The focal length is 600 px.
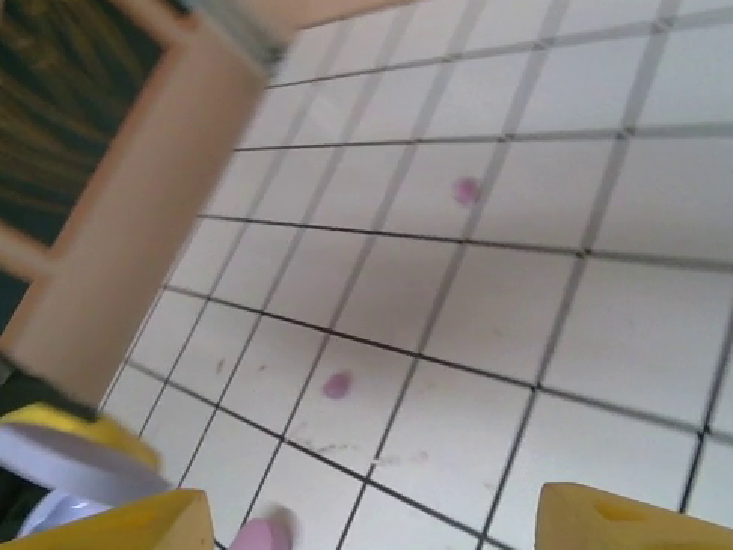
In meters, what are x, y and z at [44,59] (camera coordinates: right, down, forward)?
(-0.374, -0.250, 0.692)

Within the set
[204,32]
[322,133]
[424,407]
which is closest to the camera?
[424,407]

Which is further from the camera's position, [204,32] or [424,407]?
[204,32]

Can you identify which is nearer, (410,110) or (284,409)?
(284,409)

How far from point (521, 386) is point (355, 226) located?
24.1 centimetres

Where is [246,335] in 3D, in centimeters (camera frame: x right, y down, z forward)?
(-12.0, 6.0, 59.2)

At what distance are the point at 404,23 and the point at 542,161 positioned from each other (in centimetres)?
30.4

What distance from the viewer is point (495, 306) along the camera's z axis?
0.43 metres

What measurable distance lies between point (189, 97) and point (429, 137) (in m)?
0.41

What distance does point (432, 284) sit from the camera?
48.1 cm

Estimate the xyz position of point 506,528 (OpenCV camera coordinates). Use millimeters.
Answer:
(85, 154, 356)

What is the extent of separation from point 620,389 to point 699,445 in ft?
0.17

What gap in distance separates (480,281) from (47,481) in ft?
1.16

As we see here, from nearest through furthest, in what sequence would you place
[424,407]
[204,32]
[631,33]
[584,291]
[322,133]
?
1. [584,291]
2. [424,407]
3. [631,33]
4. [322,133]
5. [204,32]

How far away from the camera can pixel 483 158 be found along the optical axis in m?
0.51

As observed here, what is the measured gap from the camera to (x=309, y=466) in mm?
466

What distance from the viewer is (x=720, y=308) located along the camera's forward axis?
34.4 centimetres

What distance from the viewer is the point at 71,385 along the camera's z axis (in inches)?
28.86

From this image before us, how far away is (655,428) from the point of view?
334mm

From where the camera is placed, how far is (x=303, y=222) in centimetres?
62.2

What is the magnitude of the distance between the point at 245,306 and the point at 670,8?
1.500 feet

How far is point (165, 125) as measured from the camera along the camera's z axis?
31.47 inches
